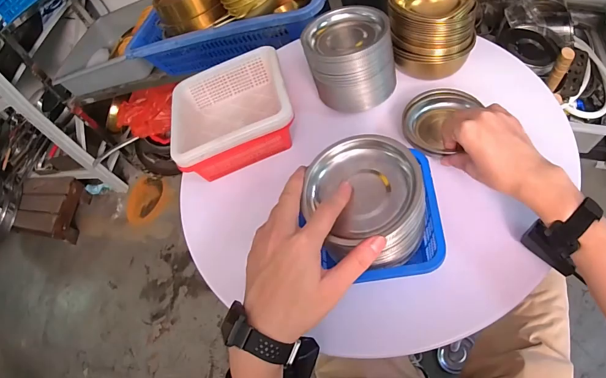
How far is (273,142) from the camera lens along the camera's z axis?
507mm

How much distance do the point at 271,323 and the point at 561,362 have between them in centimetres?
44.1

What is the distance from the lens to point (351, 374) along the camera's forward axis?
1.814ft

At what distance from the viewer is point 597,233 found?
0.26m

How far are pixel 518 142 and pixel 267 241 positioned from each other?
0.26m

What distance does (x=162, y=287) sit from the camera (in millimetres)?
1377

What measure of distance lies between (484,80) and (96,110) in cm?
158.0

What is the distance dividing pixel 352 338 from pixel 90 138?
162.3cm

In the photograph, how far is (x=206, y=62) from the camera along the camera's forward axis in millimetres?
952

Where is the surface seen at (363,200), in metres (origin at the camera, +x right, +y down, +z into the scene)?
(0.059, 0.011, 0.363)

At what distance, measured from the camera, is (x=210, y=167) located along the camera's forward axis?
1.689ft

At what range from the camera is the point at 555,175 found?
304mm

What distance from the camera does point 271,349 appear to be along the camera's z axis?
288 millimetres

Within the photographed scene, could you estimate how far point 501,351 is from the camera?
489 mm

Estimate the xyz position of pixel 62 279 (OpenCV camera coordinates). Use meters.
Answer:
(-1.263, 0.408, 1.600)

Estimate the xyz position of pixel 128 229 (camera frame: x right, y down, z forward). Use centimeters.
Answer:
(-80.6, 15.9, 157.7)
